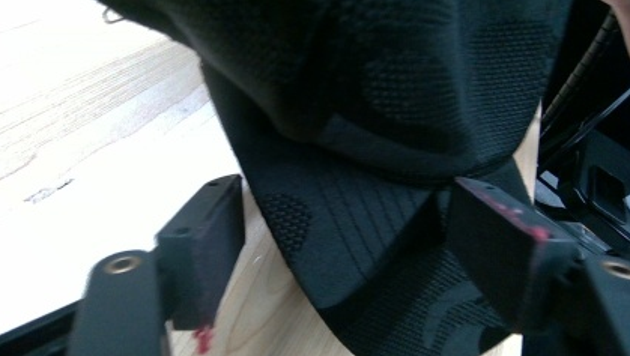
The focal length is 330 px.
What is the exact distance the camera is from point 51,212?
0.146m

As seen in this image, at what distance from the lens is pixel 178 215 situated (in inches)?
3.15

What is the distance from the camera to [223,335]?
14.3 centimetres

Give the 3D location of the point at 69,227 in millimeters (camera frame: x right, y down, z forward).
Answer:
(-110, 22, 145)

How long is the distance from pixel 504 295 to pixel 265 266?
0.116 meters

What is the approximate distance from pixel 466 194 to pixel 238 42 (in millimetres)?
70

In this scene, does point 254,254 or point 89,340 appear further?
point 254,254

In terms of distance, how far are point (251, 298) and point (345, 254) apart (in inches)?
2.60

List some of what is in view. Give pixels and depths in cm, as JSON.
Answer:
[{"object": "brim", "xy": [357, 247], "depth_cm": 11.3}]

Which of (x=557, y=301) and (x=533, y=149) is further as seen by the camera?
(x=533, y=149)

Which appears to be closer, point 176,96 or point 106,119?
point 106,119

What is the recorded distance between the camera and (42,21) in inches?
7.81

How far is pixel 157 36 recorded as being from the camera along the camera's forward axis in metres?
0.225

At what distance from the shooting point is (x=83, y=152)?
165 mm

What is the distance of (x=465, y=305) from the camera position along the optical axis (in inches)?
4.92

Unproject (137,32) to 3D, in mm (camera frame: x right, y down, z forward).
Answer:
(-121, -100, 221)

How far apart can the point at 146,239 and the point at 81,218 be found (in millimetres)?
30

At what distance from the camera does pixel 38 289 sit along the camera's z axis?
130mm
